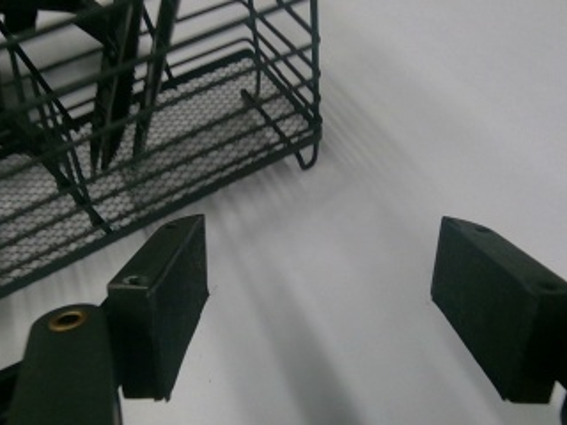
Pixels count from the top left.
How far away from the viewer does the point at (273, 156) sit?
175 millimetres.
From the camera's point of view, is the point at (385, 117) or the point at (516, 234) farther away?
The point at (385, 117).
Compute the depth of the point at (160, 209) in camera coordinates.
164 millimetres.
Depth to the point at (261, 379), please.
154 millimetres.
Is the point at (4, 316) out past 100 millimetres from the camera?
Yes.
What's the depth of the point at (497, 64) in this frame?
234 millimetres.
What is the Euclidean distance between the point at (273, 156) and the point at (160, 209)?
55 millimetres.
